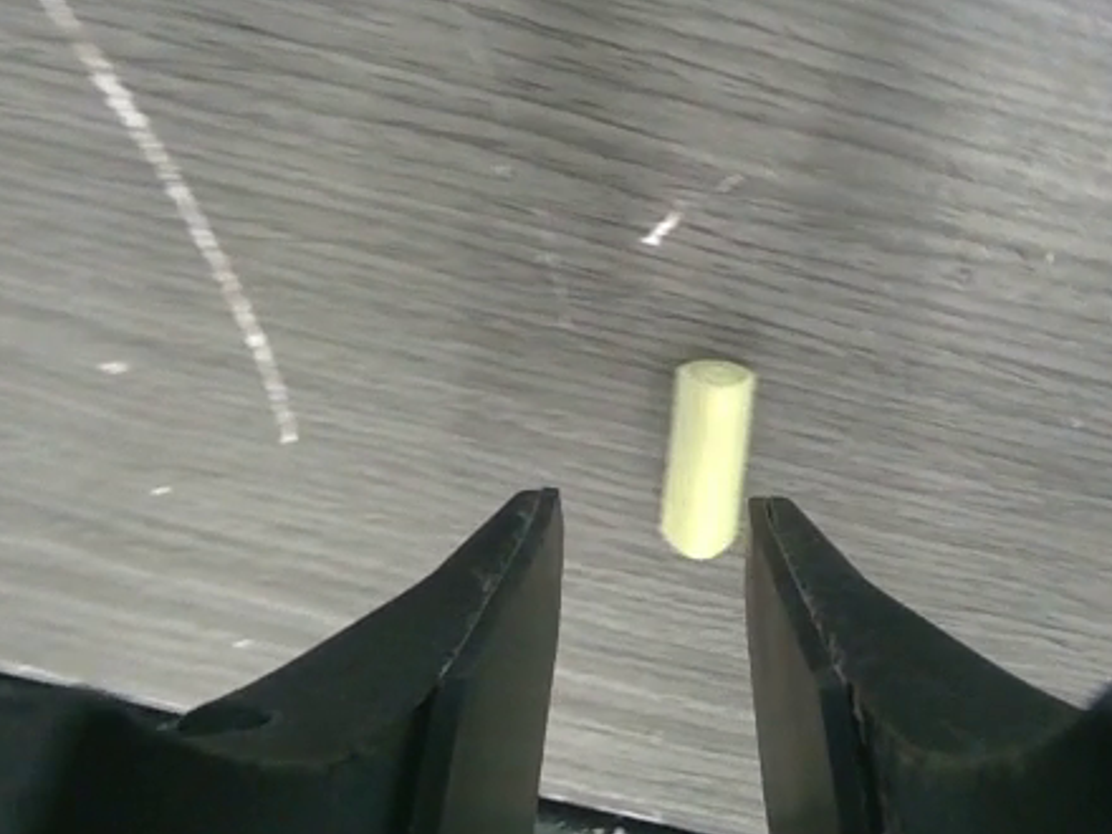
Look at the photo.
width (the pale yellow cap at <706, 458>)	1.4 cm.
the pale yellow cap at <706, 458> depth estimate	17.6 cm.
